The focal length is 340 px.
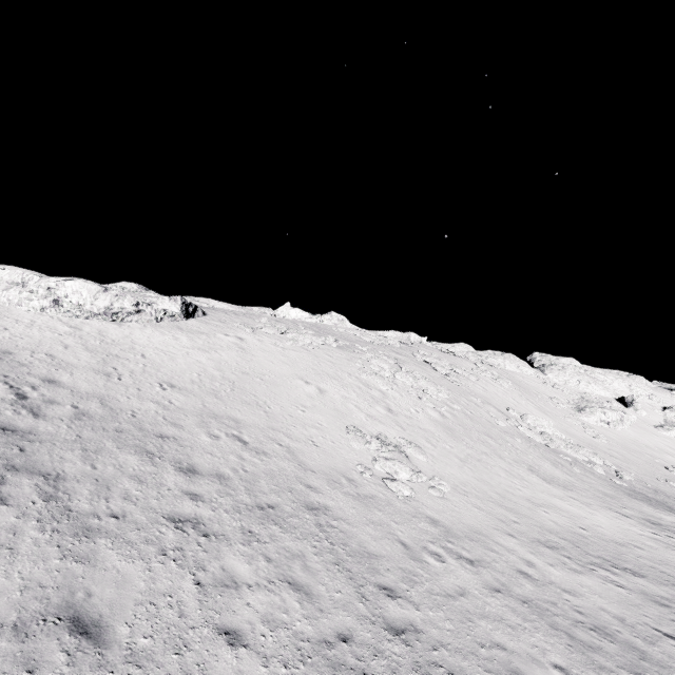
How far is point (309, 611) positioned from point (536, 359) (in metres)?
76.8

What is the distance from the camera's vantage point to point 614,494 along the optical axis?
72.1 feet

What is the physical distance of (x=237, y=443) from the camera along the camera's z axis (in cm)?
1335

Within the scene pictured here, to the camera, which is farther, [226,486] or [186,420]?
[186,420]

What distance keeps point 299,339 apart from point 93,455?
67.0 ft

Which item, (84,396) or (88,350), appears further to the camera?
(88,350)

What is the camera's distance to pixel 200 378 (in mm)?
18312

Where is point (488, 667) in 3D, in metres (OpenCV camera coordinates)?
(3.27, 7.12, 7.29)

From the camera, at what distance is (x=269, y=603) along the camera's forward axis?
7176mm

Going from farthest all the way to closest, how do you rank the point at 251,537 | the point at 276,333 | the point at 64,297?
the point at 276,333, the point at 64,297, the point at 251,537

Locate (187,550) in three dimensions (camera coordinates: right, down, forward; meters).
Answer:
(-3.48, 4.92, 7.82)

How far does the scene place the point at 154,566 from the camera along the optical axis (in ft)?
23.2

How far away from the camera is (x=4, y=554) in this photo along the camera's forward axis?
20.4 feet

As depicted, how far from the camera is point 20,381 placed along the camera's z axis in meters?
12.5

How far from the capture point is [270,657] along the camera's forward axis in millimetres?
6109

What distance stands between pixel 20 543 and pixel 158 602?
2933mm

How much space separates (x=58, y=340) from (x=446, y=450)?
22033 millimetres

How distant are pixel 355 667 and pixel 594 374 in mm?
76430

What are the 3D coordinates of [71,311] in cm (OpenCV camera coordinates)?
(-1721, -167, 2181)

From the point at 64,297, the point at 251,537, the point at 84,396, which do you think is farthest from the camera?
the point at 64,297

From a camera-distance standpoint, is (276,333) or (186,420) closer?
(186,420)

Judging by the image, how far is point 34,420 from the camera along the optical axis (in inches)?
414

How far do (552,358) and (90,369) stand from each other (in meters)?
77.0
